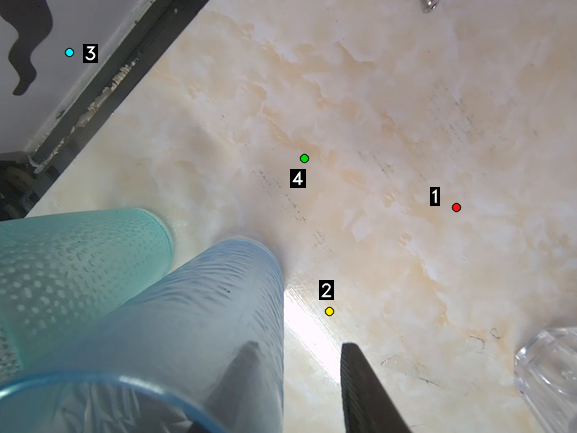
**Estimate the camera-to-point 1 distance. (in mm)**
171 mm

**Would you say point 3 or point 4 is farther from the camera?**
point 3

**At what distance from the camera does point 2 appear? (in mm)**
199 mm

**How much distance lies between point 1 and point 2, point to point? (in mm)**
111 mm

